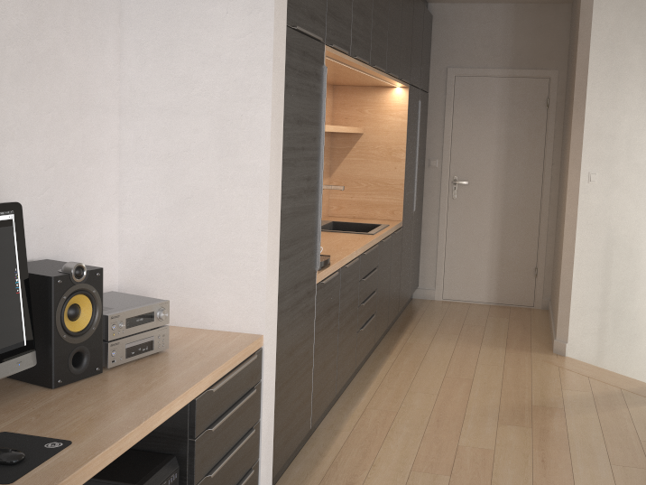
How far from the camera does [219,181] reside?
2963mm

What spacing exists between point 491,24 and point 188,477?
562 cm

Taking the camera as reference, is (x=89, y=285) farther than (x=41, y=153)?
No

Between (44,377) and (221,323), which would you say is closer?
(44,377)

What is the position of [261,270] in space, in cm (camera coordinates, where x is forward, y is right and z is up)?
(297, -23, -10)

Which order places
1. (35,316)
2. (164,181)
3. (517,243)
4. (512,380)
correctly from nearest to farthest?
(35,316), (164,181), (512,380), (517,243)

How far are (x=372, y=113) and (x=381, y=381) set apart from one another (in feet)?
7.28

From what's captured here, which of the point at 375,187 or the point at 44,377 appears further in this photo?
the point at 375,187

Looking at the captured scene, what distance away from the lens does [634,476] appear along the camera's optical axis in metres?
3.66

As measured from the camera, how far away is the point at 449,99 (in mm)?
7191

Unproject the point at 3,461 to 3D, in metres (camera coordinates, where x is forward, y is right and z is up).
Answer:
(1.78, -0.70, -0.48)

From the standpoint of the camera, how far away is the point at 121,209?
3076 millimetres

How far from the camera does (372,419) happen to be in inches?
169

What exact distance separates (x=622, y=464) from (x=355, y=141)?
3.26 m

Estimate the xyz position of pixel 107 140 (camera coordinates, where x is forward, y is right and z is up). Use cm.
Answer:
(296, -79, 38)

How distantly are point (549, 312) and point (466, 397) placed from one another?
2.40 meters

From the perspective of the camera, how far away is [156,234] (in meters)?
3.05

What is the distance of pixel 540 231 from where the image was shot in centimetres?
713

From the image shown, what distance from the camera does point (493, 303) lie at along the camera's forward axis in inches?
289

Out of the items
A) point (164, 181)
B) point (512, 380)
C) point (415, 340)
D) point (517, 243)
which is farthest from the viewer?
point (517, 243)

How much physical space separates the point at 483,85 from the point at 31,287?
5531 mm

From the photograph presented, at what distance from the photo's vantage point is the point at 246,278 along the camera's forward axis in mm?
2984

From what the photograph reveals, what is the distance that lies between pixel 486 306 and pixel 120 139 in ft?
16.0
